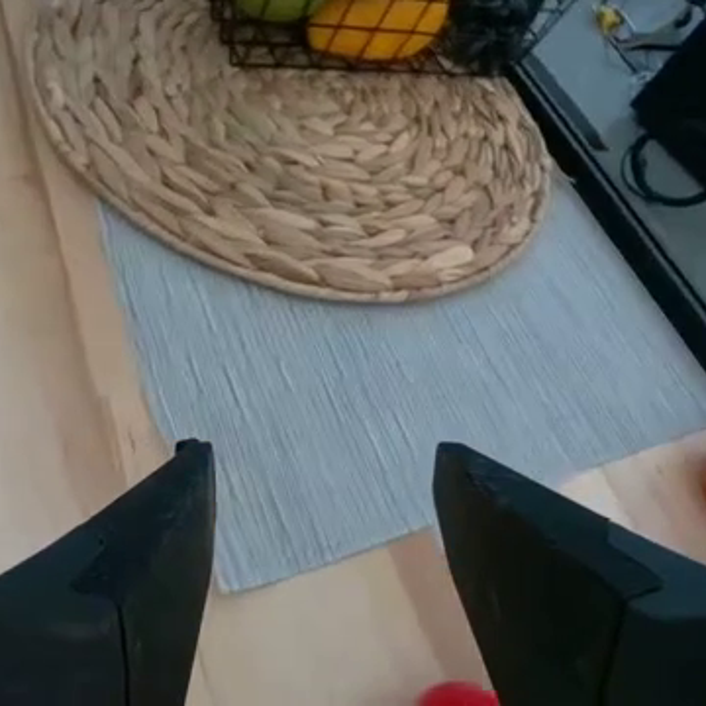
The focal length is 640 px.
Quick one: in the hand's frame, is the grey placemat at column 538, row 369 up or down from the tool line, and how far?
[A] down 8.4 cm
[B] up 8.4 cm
A
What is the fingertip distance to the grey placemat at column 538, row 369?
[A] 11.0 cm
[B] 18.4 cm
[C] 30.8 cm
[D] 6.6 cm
C
